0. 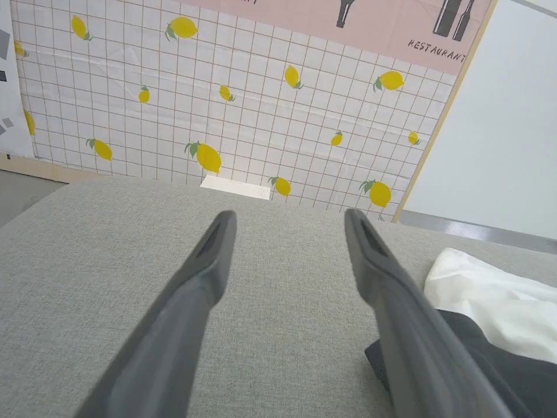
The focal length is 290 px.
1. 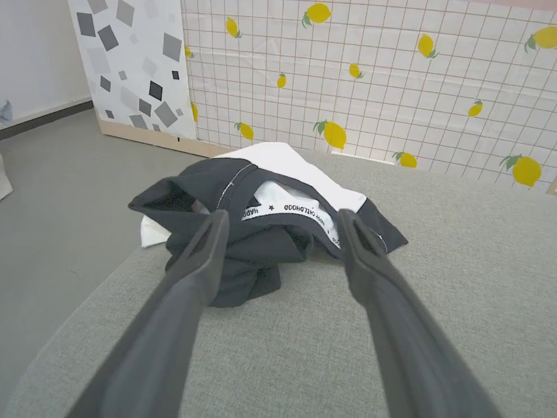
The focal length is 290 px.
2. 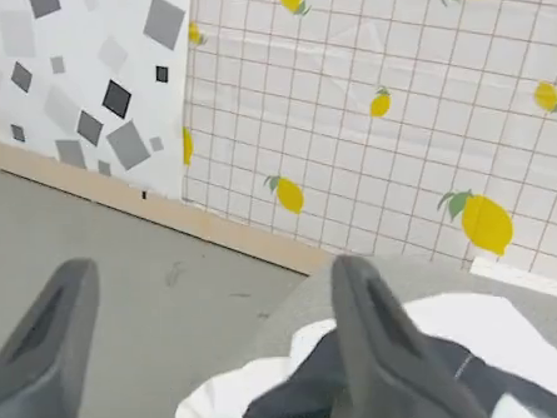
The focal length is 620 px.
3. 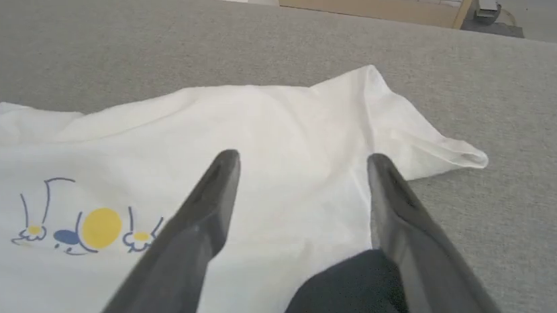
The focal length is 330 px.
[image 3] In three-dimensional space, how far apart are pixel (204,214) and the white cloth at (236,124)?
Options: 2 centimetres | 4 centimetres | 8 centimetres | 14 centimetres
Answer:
14 centimetres
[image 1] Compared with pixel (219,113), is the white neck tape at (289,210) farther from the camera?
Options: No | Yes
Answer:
No
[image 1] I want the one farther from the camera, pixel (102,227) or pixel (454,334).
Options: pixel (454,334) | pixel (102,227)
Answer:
pixel (102,227)
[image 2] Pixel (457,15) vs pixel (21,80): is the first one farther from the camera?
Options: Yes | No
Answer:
No
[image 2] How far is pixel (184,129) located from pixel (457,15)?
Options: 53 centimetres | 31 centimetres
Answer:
53 centimetres
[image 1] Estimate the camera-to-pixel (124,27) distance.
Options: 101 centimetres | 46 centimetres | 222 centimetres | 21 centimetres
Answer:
101 centimetres
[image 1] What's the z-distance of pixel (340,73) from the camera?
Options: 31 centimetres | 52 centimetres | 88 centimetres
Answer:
88 centimetres
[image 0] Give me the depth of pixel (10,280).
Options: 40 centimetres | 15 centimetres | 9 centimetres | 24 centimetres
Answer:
24 centimetres
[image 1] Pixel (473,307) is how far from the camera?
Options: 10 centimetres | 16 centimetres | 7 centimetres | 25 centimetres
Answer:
25 centimetres
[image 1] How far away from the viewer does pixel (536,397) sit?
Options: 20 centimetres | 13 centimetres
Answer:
20 centimetres
